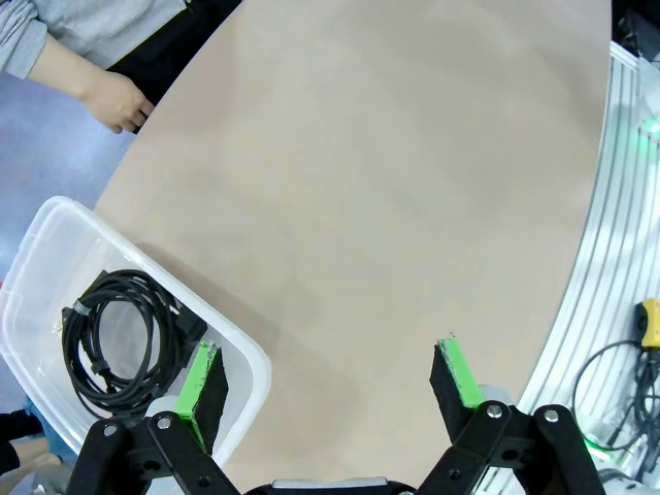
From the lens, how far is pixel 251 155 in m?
0.451

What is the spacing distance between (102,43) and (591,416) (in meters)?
1.006

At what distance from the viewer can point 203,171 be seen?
0.453 m

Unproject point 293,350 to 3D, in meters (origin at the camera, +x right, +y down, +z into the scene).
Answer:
(-0.039, 0.106, 0.399)

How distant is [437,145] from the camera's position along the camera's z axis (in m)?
0.432

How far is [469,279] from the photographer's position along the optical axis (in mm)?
398

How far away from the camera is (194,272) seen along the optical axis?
0.427 m

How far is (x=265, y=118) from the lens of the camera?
46.0cm

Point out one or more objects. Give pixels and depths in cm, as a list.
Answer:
- metal rail [619,259]: 51.9 cm

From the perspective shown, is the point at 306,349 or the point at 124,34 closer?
the point at 306,349

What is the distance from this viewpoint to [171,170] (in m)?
0.458

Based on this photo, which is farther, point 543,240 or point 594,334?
point 594,334

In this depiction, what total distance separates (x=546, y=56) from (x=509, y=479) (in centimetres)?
66.7

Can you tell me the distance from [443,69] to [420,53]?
43 millimetres

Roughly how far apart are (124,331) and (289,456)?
0.253 metres

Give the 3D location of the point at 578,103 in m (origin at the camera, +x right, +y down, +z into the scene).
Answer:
(0.364, -0.220, 0.429)

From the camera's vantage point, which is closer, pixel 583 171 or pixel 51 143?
pixel 583 171

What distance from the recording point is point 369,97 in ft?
1.487
